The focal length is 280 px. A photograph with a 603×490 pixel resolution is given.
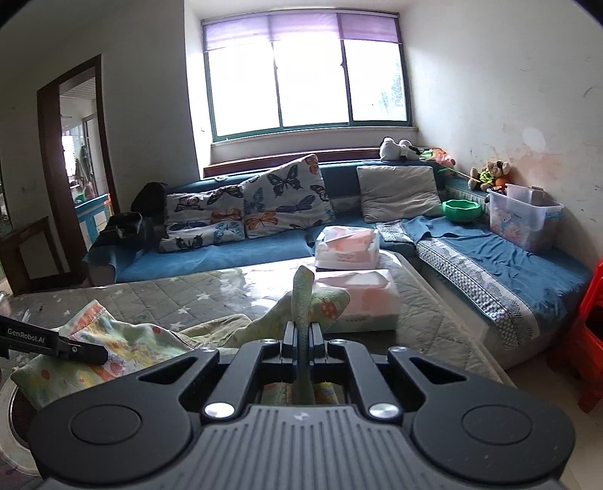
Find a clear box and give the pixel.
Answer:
(523, 218)

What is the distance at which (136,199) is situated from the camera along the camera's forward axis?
5.786 ft

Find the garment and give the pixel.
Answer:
(321, 302)

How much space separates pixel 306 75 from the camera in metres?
2.356

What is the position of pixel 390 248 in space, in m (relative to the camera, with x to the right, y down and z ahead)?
(0.476, -0.070, 1.442)

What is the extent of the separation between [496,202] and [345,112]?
5.981 feet

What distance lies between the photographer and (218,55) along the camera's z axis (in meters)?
2.196

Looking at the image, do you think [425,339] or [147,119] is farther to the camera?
[147,119]

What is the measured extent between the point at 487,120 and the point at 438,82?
0.732m

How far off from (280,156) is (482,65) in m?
1.770

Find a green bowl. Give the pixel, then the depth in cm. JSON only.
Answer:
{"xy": [462, 210], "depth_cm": 148.6}

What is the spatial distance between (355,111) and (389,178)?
1155 mm

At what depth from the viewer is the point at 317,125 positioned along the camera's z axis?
2.559 meters

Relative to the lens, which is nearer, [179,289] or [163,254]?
[179,289]

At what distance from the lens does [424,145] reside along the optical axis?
2.445m

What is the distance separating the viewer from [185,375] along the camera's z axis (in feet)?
0.228

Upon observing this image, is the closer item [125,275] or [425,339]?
[425,339]

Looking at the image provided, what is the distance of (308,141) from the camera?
2.478 metres

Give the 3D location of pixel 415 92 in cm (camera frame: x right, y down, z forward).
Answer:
(116.6, -173.1, 232.0)

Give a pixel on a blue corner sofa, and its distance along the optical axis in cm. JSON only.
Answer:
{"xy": [234, 256], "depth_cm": 148.8}

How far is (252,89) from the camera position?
237.9 cm
